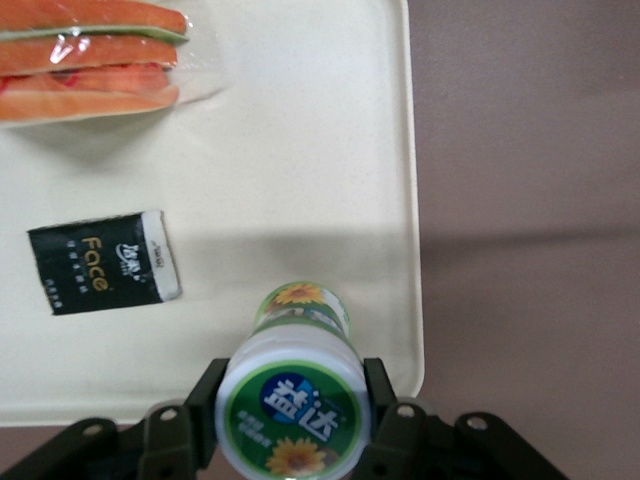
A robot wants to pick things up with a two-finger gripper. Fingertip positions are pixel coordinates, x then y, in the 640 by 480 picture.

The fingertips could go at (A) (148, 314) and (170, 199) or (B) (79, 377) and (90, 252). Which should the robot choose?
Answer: A

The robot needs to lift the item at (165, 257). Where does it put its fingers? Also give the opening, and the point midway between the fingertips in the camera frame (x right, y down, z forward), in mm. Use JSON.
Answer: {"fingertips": [[99, 198], [130, 316]], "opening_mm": 77, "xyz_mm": [-131, 12, 240]}

